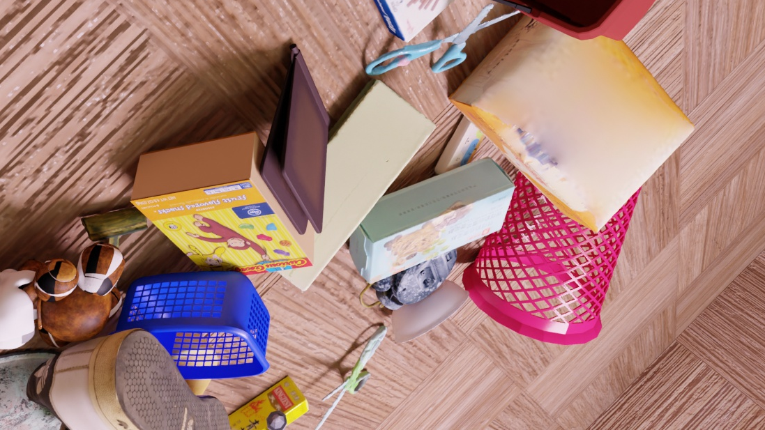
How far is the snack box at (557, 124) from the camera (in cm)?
62.2
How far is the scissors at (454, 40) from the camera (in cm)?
53.8
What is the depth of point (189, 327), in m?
0.49
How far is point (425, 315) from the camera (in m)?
0.78
